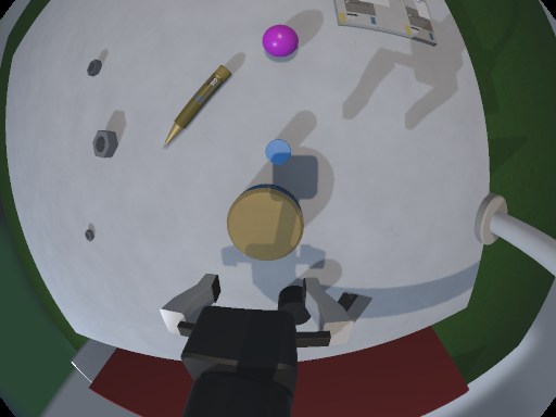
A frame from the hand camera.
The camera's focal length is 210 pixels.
So is the nut located at (110, 143) further from the camera than 20 inches, would you say? (Y/N)
Answer:
N
For this image, is the ball located at (280, 40) less than 4 inches away from the camera? (Y/N)
Answer:
N
I'd like to know how much farther the point at (261, 291) is than the can located at (265, 223) from where the camera is. [inches] A rough figure will do. Number only.
Answer:
3
The cylinder located at (278, 151) is how far from the camera? [inches] A rough figure will do. Number only.
Answer:
8
How far back from the point at (325, 160) is the card located at (354, 304) along the optical axis? [inches] A rough figure will do. Number only.
Answer:
2
